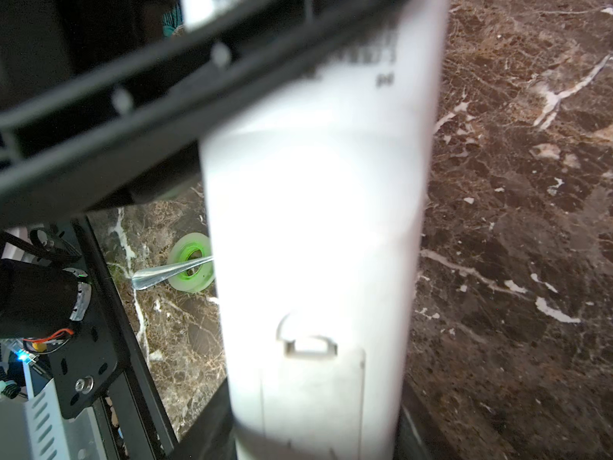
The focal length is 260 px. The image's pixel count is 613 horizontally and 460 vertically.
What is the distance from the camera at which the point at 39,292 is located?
23.2cm

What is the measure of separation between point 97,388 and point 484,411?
0.985ft

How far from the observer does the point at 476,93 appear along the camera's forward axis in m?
0.209

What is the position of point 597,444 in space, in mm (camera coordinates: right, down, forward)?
(148, 102, 123)

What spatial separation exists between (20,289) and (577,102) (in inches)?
17.97

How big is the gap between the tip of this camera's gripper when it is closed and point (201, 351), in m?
0.156

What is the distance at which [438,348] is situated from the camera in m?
0.160

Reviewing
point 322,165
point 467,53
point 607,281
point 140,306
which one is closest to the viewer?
point 322,165

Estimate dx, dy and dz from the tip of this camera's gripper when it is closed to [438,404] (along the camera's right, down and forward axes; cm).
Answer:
(7.9, 4.5, 5.8)

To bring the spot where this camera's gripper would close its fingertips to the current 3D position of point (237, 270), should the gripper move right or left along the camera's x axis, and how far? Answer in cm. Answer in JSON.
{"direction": "left", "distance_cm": 1.6}

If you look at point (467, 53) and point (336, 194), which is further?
point (467, 53)

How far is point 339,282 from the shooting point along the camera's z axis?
5.4cm

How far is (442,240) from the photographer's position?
181 mm

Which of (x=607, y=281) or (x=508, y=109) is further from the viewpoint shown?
(x=508, y=109)

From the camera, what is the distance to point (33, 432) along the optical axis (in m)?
0.242

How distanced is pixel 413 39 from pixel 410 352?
0.549ft

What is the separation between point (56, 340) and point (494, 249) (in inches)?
15.22

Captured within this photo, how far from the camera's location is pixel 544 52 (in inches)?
7.92

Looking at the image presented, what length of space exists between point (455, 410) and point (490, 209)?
4.86 inches

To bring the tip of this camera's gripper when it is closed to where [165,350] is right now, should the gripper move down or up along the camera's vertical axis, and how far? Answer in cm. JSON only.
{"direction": "down", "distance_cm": 4.6}

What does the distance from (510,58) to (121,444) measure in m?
0.439

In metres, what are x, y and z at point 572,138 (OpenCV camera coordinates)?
(0.183, -0.058, 0.174)

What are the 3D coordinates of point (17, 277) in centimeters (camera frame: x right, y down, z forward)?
(-24.7, 3.8, 22.4)

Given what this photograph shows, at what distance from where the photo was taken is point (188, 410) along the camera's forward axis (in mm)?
201

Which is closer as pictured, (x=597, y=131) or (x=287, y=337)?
(x=287, y=337)

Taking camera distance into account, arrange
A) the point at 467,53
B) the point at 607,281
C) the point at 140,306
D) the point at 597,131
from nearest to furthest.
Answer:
the point at 607,281
the point at 597,131
the point at 467,53
the point at 140,306

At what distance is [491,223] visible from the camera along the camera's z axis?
0.174m
